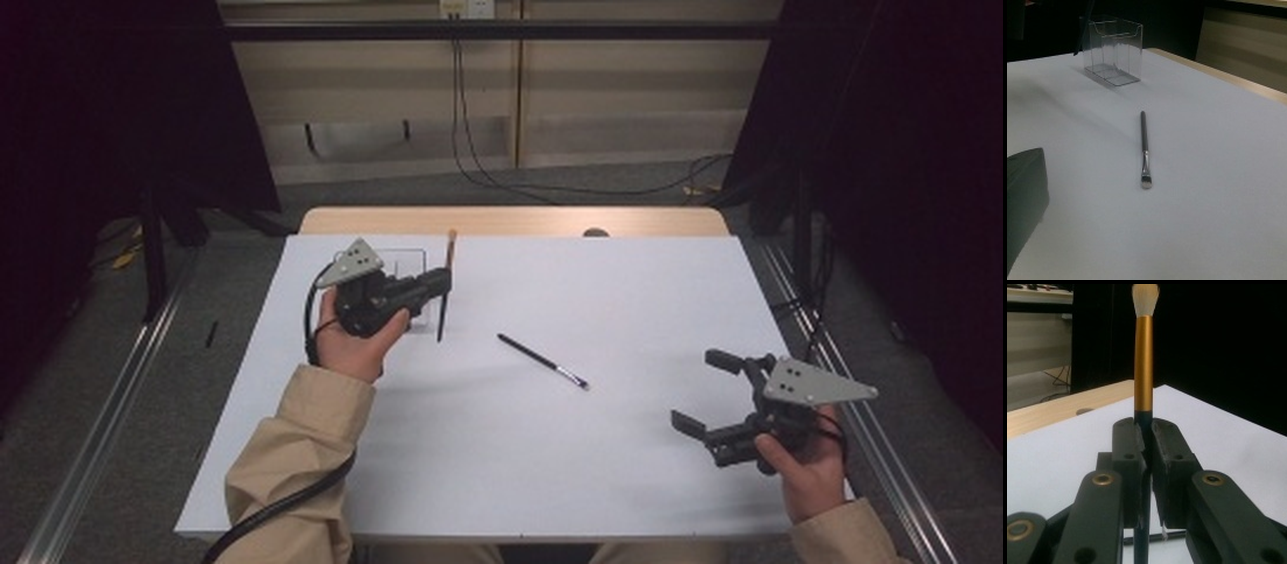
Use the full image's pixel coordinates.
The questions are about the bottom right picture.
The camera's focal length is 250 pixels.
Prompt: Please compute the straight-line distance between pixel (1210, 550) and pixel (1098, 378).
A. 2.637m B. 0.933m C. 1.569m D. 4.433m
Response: C

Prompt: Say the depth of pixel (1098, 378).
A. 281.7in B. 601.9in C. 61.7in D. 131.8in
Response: C

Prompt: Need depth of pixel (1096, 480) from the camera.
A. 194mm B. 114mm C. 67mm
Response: C

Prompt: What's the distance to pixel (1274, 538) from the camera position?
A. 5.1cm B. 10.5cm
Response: A

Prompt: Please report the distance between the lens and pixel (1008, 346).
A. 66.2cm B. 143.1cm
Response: B

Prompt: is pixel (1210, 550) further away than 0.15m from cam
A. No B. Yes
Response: A

